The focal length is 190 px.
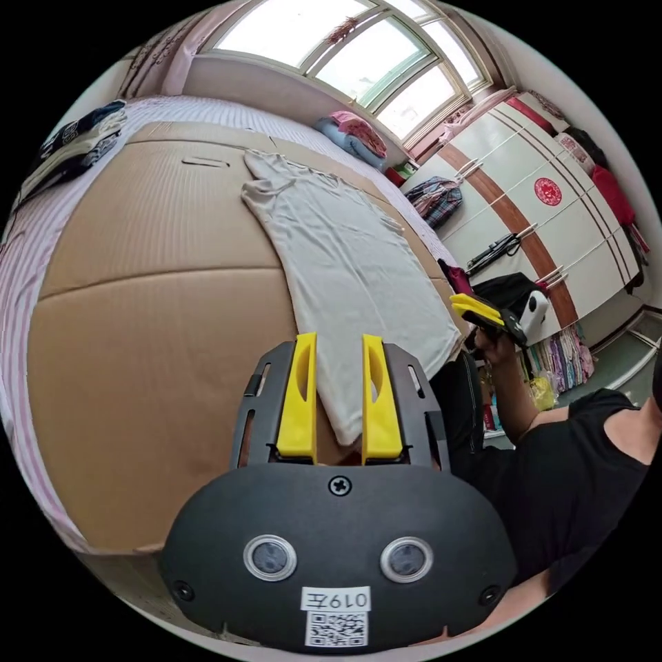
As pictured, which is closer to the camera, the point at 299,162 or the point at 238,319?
the point at 238,319

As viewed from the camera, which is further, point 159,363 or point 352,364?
point 352,364

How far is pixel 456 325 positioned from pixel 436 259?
2.151 feet

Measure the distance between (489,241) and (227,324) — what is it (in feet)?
9.285

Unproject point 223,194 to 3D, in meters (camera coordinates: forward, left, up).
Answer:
(0.329, 0.249, 0.320)

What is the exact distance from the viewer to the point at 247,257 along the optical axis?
300 millimetres

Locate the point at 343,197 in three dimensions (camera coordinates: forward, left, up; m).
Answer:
(0.655, -0.040, 0.544)

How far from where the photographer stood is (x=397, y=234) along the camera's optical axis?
0.757m

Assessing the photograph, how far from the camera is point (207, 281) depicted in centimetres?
24.2

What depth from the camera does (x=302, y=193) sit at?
0.494m

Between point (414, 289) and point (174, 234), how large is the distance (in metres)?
0.660

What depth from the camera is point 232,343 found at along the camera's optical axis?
23.2 centimetres

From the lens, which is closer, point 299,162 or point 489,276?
point 299,162

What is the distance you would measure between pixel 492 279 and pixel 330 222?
2.325m

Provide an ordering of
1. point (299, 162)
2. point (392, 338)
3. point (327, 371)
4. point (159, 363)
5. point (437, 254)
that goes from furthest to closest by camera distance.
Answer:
1. point (437, 254)
2. point (299, 162)
3. point (392, 338)
4. point (327, 371)
5. point (159, 363)

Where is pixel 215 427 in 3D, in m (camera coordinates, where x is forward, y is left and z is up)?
(0.180, 0.132, -0.102)

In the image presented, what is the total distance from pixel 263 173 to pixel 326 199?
0.226 m

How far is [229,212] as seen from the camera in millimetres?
317

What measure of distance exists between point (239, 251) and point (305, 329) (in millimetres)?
180

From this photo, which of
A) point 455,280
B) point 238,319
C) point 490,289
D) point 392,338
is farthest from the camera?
point 490,289

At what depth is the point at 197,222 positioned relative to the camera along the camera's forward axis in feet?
0.866

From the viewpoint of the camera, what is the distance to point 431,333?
1.838 feet

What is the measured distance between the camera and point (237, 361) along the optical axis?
227 mm
